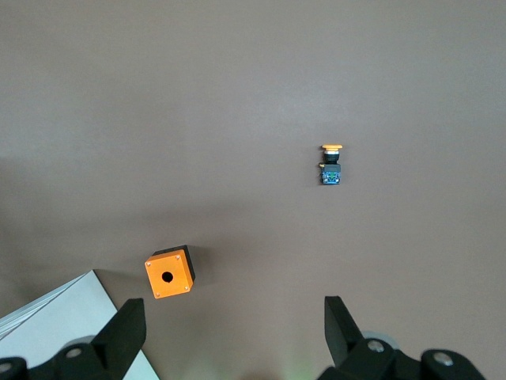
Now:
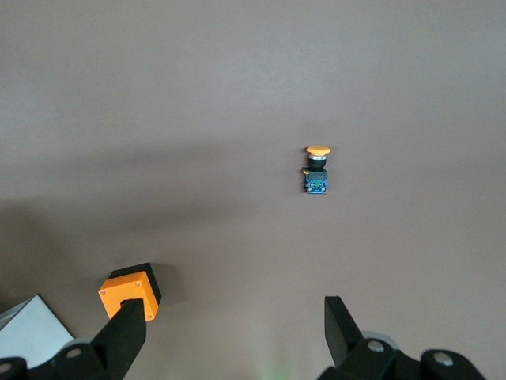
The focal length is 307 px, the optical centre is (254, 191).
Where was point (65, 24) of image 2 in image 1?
[134, 51]
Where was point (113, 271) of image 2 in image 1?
[156, 252]
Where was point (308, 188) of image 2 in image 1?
[324, 179]
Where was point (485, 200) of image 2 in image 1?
[488, 195]
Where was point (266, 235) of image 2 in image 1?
[288, 223]
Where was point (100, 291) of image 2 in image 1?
[146, 263]
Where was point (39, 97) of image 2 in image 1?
[110, 105]
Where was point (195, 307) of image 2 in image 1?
[224, 289]
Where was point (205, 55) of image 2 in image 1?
[239, 71]
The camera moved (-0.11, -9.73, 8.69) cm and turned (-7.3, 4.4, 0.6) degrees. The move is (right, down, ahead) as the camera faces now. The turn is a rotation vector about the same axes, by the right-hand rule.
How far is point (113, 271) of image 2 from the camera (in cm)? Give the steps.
In image 1: (156, 252)
Lens distortion: small
Corrected for the turn = (156, 252) rotated by (7.3, -4.4, -0.6) degrees = (132, 214)
Parallax in y = 214 - 271 = -57 px
Pixels from centre = 214 - 191 = 23 px
Depth = (focal length * move down - pixels from centre * move ahead) / parallax = (307 * (-9.73) - 23 * 8.69) / (-57) = (-2987.11 - 199.87) / (-57) = -3186.98 / (-57) = 55.9 cm
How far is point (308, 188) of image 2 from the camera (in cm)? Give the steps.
In image 1: (324, 179)
Lens distortion: small
Corrected for the turn = (324, 179) rotated by (7.3, -4.4, -0.6) degrees = (300, 139)
Parallax in y = 139 - 188 = -49 px
Pixels from centre = 139 - 191 = -52 px
Depth = (focal length * move down - pixels from centre * move ahead) / parallax = (307 * (-9.73) - (-52) * 8.69) / (-49) = (-2987.11 - (-451.88)) / (-49) = -2535.23 / (-49) = 51.7 cm
